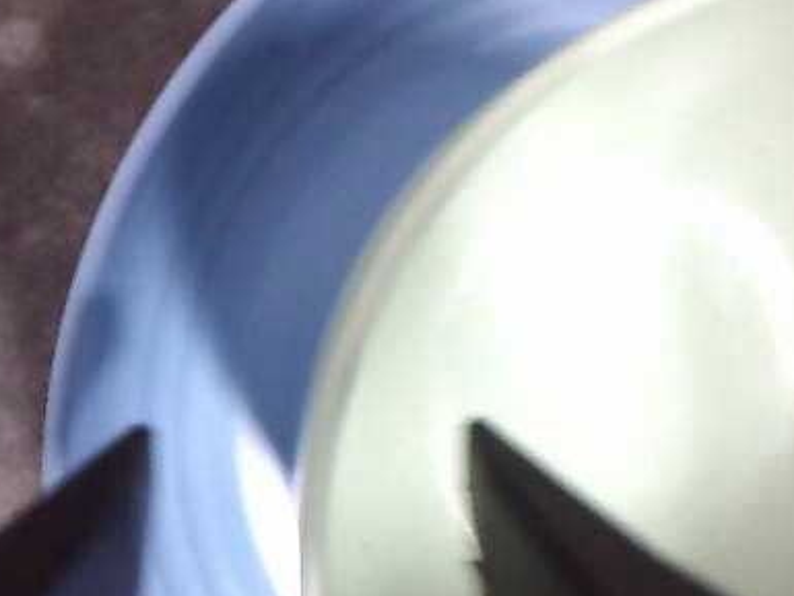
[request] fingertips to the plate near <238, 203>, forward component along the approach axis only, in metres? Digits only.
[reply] 0.037
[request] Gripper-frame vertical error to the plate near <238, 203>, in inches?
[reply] up 0.8
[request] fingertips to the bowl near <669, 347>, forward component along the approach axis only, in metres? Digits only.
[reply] 0.047
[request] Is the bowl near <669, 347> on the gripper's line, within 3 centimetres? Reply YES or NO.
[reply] NO
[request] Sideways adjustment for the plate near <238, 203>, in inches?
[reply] left 0.5
